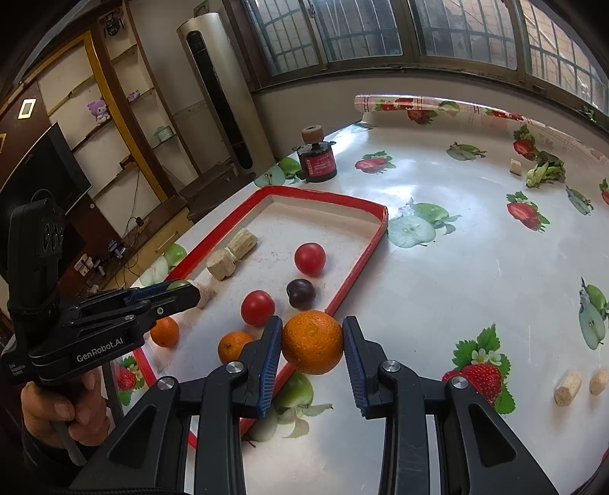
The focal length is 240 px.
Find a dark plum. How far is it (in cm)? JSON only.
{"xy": [300, 293], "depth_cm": 21.0}
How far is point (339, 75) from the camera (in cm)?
114.1
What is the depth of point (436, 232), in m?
0.242
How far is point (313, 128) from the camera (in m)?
0.328
